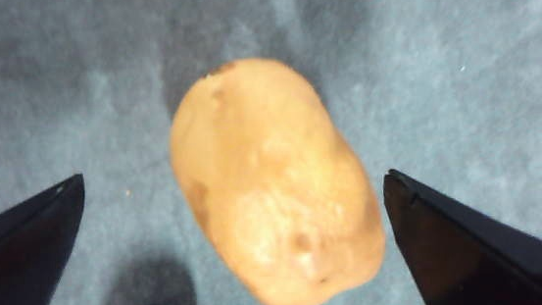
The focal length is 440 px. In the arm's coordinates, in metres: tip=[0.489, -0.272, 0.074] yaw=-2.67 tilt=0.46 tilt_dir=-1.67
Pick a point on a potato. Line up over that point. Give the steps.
Potato: pixel (274, 184)
Spot straight below the gripper: (235, 186)
Gap right in the picture ≈ 0.012 m
Gap up in the picture ≈ 0.001 m
Picture right, in the arm's axes = (cos(yaw), sin(yaw)) = (cos(-2.67), sin(-2.67)) = (-0.891, -0.454)
Picture up, in the arm's axes = (-sin(yaw), cos(yaw)) = (0.454, -0.891)
Move = gap right · picture right + gap up · picture up = 0.012 · (-0.891, -0.454) + 0.001 · (0.454, -0.891) = (-0.010, -0.006) m
Goal = tip + move = (0.489, -0.272) + (-0.010, -0.006) = (0.479, -0.278) m
Length of the move = √((-0.010)² + (-0.006)²) = 0.012 m
Lined up before the move (within 0.02 m)? 0.012 < 0.02, so yes
